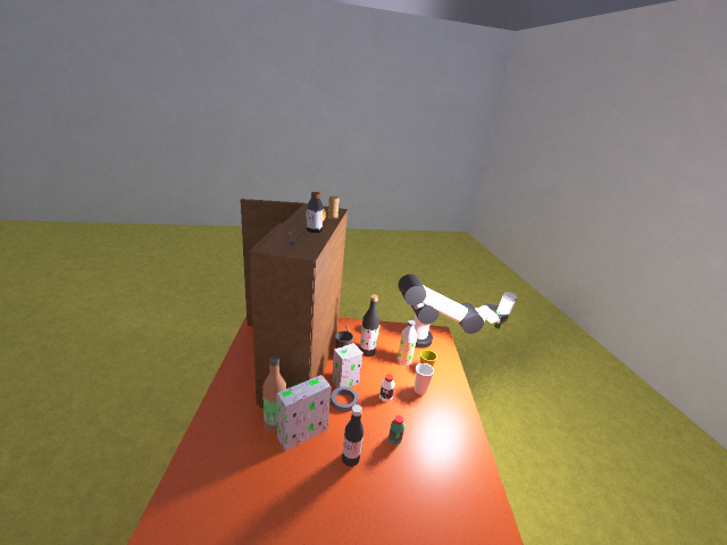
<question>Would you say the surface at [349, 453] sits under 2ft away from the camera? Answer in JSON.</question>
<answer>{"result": false}</answer>
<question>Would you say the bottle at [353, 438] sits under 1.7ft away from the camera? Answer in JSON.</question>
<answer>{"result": false}</answer>
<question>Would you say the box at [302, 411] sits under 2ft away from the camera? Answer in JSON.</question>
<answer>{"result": false}</answer>
